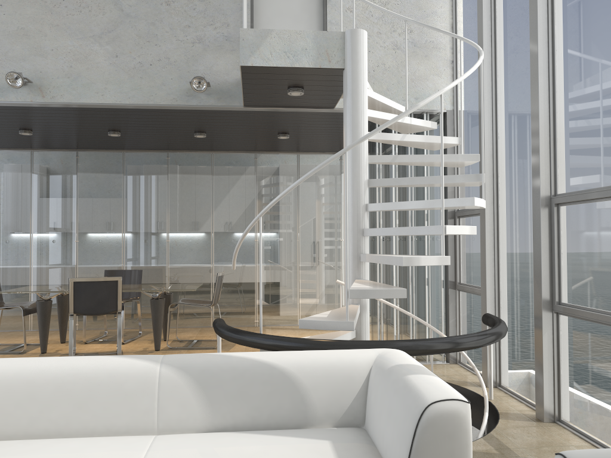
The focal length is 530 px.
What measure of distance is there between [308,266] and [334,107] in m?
3.31

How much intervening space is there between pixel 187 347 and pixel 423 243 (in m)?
3.11

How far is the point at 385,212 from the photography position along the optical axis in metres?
5.84

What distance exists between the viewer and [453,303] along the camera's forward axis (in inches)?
221

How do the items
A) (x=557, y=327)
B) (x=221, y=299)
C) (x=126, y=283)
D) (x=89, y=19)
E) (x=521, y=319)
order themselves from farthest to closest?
(x=221, y=299) → (x=126, y=283) → (x=89, y=19) → (x=521, y=319) → (x=557, y=327)

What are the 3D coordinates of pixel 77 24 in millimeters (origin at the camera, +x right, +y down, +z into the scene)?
(-2283, -2056, 5308)

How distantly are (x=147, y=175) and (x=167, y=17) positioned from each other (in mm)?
3124

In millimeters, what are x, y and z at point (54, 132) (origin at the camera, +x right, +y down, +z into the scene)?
(-3169, -1217, 6683)

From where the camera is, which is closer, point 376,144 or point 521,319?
point 521,319

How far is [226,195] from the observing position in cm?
815

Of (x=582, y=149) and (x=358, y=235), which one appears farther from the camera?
(x=358, y=235)

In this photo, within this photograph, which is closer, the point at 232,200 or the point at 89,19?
the point at 89,19

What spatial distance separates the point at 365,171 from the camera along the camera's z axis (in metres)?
4.24

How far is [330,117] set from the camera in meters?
5.93

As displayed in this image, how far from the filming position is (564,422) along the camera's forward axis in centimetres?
370

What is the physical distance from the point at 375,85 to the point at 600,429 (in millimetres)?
3747

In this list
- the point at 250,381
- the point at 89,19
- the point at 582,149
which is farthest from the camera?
the point at 89,19

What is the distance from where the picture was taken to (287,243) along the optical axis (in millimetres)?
8226

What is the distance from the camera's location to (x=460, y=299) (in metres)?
5.59

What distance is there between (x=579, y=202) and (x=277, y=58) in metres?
2.47

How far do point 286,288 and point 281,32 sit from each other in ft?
15.4

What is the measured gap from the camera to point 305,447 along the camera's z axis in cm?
233

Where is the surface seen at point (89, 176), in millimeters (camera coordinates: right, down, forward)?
(-3236, -783, 7939)
